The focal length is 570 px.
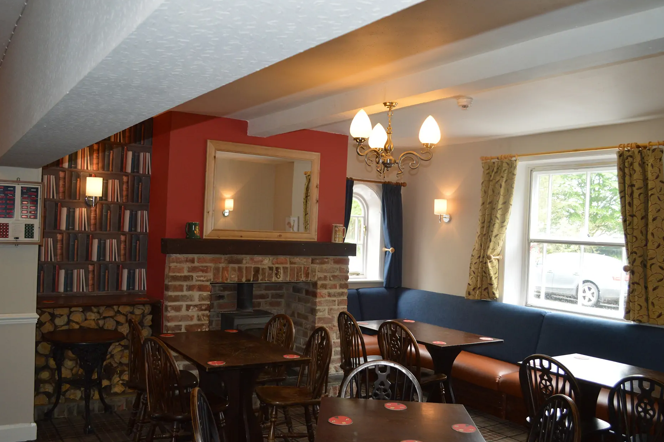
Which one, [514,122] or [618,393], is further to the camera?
[514,122]

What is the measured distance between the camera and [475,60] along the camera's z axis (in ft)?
10.0

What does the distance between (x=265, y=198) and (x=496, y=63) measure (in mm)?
2855

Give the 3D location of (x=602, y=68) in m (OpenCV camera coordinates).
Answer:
(1.62, -0.91, 3.42)

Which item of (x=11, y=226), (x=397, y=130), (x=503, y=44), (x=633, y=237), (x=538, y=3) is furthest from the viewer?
(x=397, y=130)

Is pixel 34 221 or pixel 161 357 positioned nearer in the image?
pixel 161 357

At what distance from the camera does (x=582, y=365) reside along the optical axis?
380 centimetres

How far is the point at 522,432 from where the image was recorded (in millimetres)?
4582

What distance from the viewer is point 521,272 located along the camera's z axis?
5907 mm

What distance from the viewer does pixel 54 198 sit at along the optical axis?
4.90 metres

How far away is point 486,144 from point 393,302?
2.15 meters

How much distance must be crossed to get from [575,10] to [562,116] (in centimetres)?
249

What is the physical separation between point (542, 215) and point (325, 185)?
2.20 meters

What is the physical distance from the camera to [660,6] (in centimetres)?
232

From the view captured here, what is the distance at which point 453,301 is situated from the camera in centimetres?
616

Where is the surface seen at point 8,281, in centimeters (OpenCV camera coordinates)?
(-219, 41, 388)

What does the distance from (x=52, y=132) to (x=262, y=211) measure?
3.09 metres

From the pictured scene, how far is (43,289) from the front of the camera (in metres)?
4.83

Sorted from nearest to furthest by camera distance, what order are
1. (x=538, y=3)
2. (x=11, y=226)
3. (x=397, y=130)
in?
(x=538, y=3)
(x=11, y=226)
(x=397, y=130)

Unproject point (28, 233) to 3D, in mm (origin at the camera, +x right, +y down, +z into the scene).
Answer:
(-2054, 82, 3874)

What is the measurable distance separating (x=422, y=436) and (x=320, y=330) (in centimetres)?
155

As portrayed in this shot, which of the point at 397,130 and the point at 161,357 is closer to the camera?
the point at 161,357

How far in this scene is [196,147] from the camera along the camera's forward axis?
4981 mm
